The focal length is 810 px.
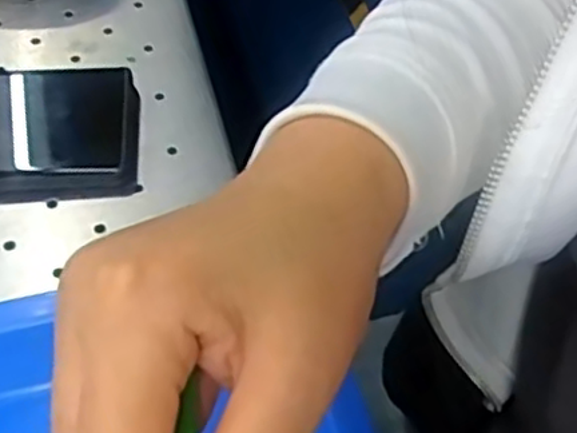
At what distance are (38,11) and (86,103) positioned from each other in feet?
0.319

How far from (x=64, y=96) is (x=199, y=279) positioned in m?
0.247

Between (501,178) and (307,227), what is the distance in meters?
0.075

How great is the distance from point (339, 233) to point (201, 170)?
0.193 metres

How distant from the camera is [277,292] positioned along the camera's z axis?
0.609 feet

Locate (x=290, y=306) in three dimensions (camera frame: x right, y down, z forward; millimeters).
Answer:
(1, 21, 186)

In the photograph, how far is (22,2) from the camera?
465 mm

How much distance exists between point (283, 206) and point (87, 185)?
20.1 cm

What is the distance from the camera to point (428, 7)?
0.299 meters

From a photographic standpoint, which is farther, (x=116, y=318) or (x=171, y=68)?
(x=171, y=68)

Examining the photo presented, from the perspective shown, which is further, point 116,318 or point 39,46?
point 39,46

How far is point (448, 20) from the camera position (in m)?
0.290

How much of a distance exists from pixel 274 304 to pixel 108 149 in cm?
22.1

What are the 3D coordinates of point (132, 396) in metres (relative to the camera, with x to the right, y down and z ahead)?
(-0.033, 0.038, 0.172)

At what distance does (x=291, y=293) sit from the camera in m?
0.187

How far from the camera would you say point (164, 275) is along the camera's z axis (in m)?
0.179

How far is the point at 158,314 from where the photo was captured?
17.7cm

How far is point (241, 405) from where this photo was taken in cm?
18.1

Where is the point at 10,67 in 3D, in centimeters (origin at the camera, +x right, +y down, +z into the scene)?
(-14.8, -7.9, 43.0)

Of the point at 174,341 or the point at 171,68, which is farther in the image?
the point at 171,68

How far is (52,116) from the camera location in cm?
38.9
